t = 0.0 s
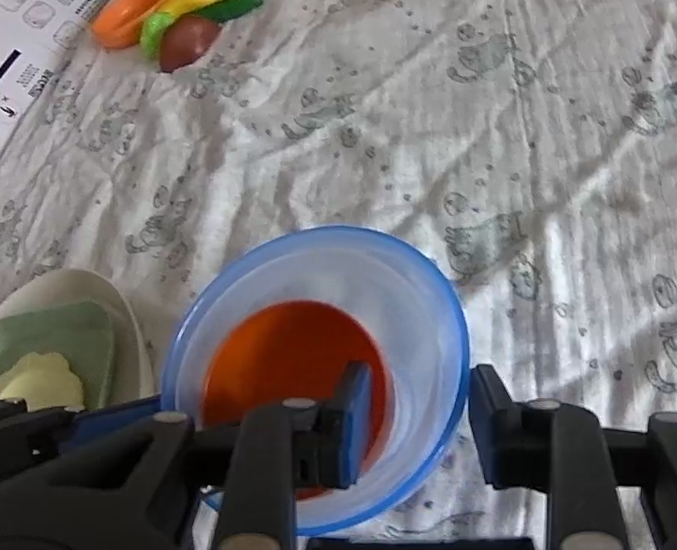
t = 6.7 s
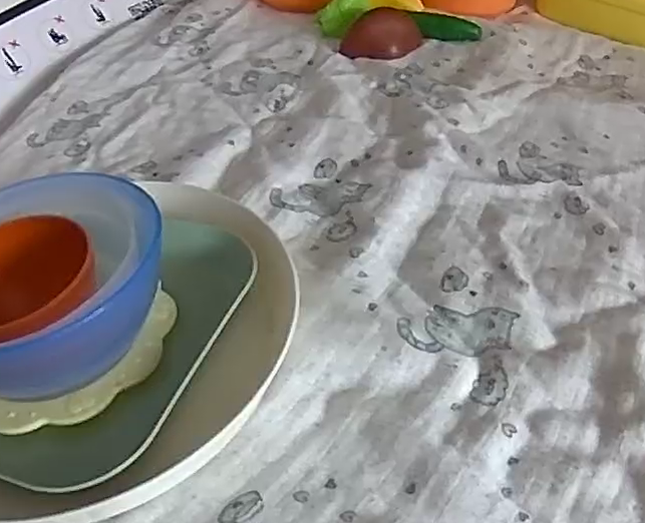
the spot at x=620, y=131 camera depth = 40.8 centimetres
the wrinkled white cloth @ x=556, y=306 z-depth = 29.9 centimetres
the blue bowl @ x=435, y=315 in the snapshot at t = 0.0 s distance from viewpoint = 16.0 centimetres
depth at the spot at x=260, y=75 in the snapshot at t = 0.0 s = 37.5 centimetres
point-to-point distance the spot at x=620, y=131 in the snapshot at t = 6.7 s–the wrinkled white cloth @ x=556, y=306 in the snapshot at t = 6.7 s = 16.4 centimetres
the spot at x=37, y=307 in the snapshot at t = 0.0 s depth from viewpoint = 32.7 centimetres
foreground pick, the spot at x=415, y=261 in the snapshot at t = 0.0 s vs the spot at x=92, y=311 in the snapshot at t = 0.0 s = the spot at x=415, y=261 in the snapshot at t = 0.0 s
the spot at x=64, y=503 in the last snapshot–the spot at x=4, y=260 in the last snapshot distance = 10.8 centimetres
